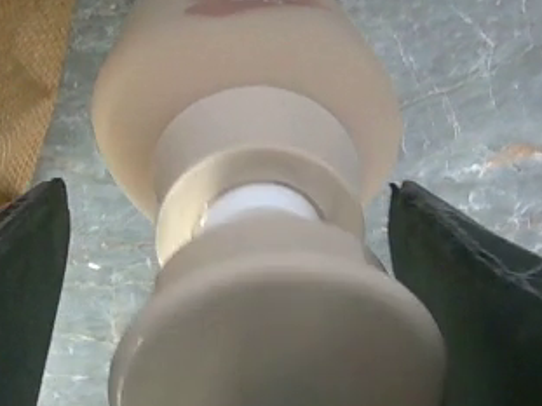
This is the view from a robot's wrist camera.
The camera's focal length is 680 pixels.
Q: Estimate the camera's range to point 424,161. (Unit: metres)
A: 0.317
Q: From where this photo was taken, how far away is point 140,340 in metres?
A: 0.093
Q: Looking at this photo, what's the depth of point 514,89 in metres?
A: 0.302
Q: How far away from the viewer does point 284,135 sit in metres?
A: 0.136
